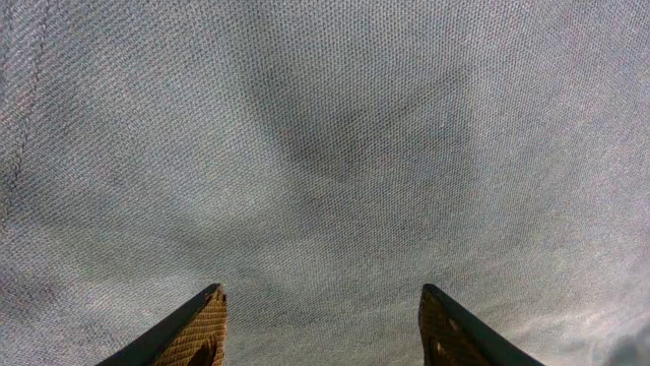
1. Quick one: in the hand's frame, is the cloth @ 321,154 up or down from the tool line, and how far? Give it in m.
up: 0.034 m
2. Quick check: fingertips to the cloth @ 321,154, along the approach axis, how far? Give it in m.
roughly 0.028 m
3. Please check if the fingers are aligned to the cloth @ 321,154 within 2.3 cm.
no
